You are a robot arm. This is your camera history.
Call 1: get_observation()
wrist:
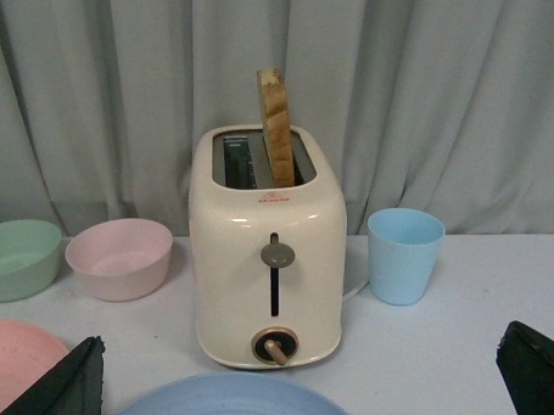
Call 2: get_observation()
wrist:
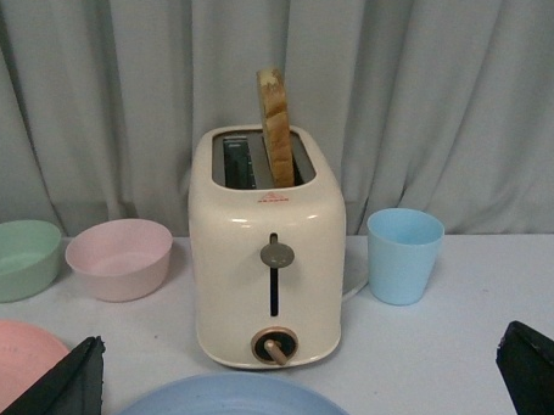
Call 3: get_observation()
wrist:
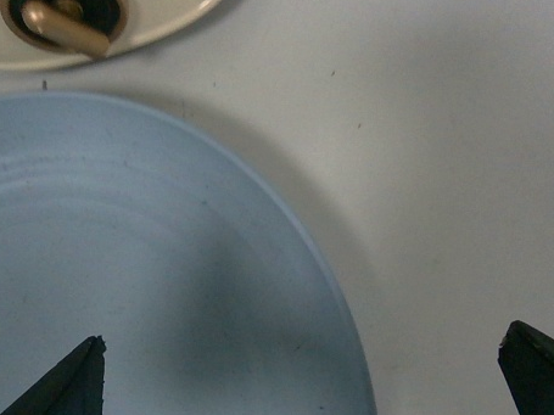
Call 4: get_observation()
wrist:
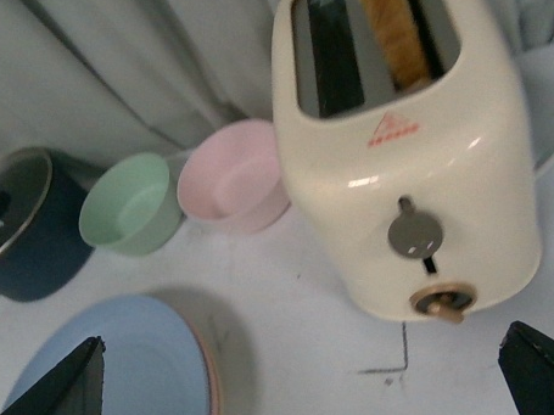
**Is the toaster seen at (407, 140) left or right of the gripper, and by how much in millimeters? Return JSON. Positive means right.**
{"right_mm": 68}

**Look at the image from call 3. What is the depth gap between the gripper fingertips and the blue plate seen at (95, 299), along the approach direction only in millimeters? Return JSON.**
{"result_mm": 55}

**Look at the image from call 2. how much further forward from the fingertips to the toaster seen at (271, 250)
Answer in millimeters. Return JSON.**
{"result_mm": 216}

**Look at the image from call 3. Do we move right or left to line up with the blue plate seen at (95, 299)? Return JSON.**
{"result": "left"}

